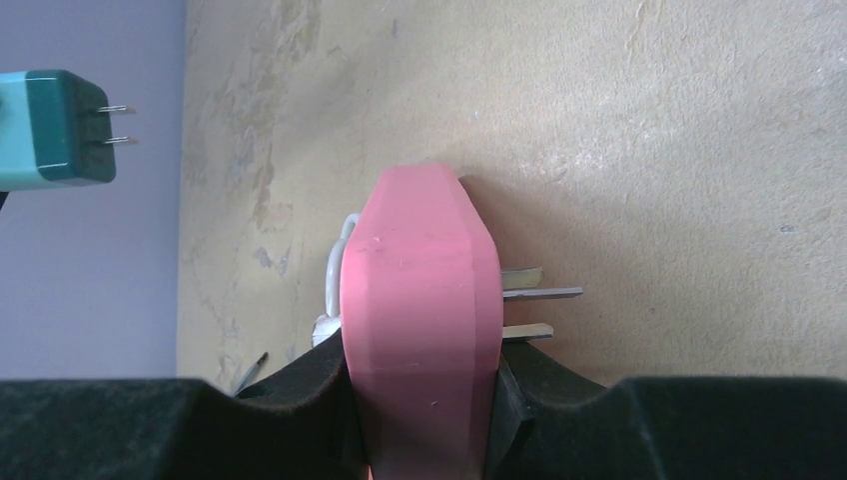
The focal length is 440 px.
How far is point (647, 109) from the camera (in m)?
0.144
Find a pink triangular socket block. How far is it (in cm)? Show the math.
Pixel: (422, 289)
Edges: (343, 322), (501, 322)
Span in the image = 501 - 343 = 158 px
Real span: about 3.0 cm
Depth = focal length * real span / span in the image = 440 * 3.0 / 158 = 8.4 cm
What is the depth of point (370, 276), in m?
0.081
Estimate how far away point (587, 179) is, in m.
0.158
